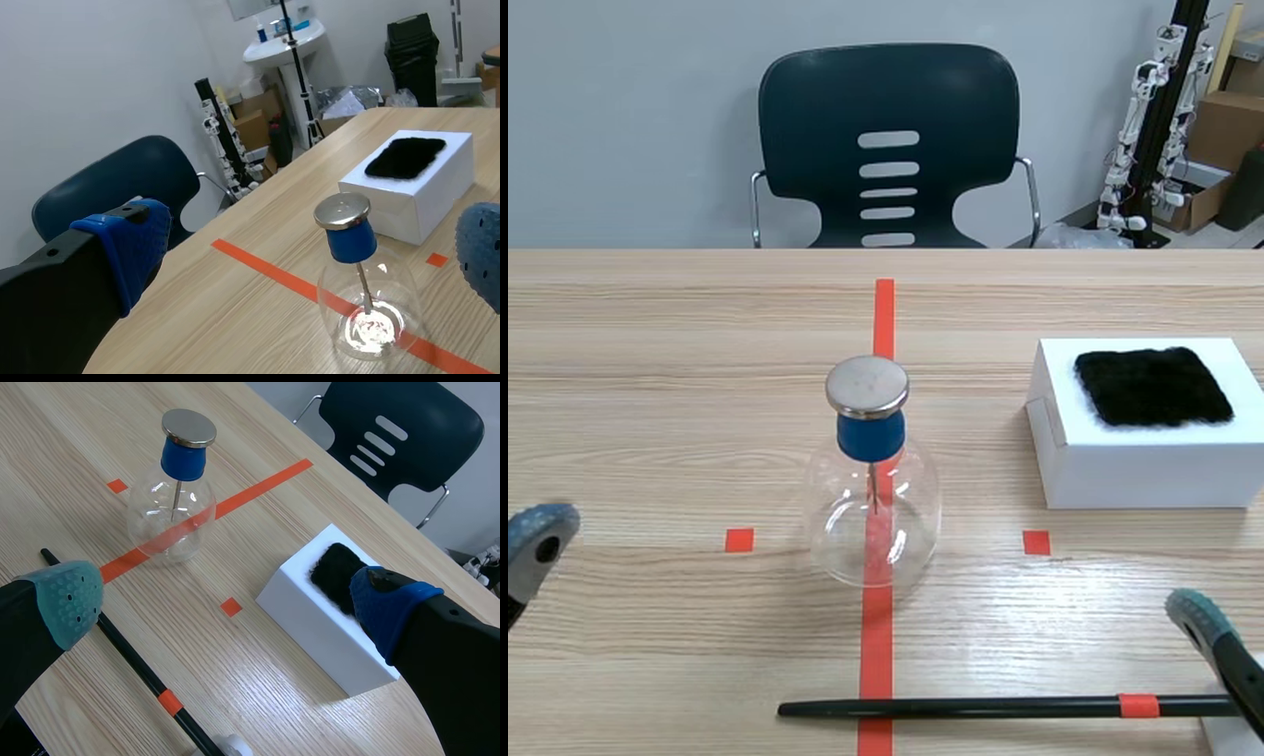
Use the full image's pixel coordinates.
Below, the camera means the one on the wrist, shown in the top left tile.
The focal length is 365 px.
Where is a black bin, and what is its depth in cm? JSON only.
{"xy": [413, 47], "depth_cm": 214.6}
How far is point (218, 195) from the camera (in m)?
2.171
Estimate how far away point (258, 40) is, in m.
2.463
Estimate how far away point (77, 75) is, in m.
1.349
